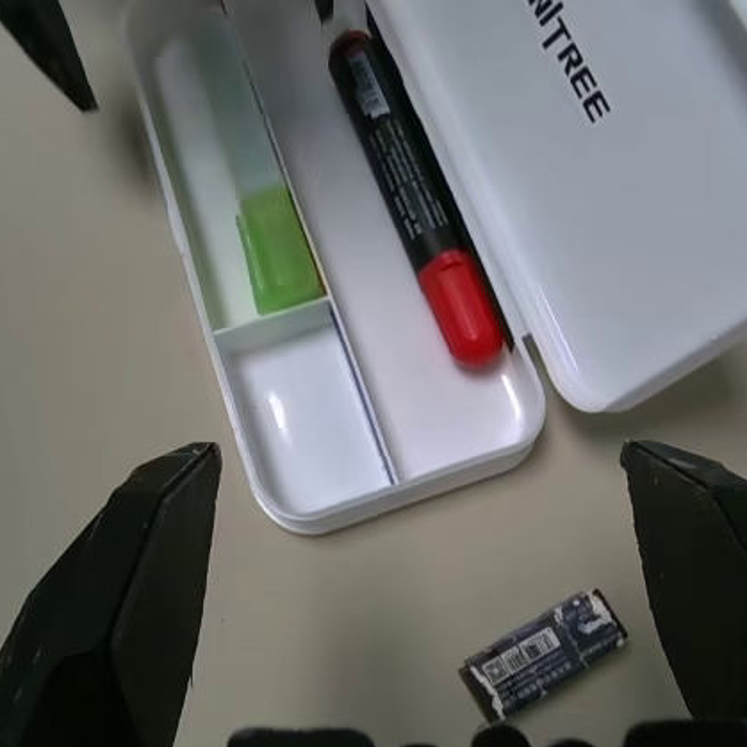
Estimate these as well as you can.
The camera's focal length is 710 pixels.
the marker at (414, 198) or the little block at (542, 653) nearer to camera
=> the little block
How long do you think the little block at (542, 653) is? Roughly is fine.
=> approximately 0.04m
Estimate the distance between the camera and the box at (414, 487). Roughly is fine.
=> approximately 0.20m
